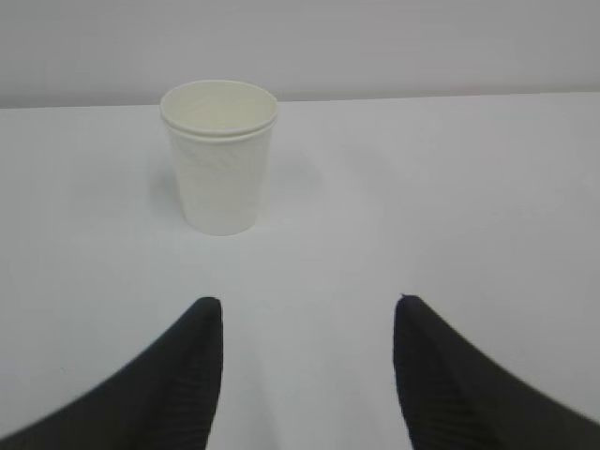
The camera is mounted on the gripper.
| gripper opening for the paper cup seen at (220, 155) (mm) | 58 |
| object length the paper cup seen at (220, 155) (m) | 0.100 |
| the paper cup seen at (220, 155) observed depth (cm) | 26.6 |
